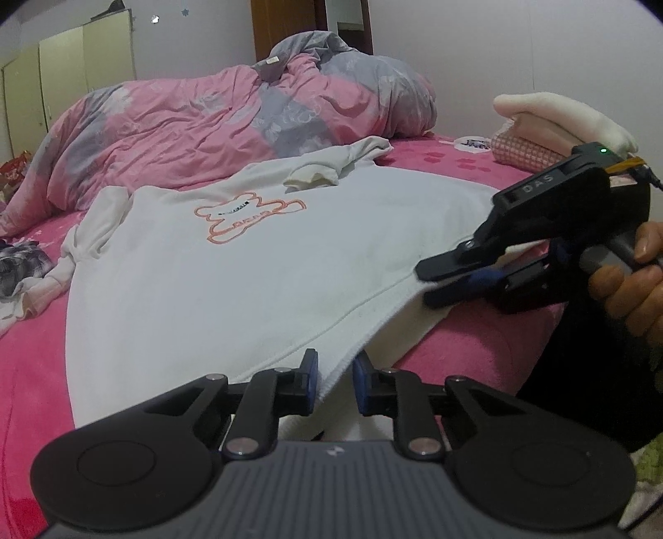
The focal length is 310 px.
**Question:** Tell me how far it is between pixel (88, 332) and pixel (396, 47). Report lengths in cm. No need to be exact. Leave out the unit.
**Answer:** 219

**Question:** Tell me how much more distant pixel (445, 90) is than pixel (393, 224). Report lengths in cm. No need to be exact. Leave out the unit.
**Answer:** 114

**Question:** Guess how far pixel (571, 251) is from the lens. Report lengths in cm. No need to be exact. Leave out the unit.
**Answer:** 18

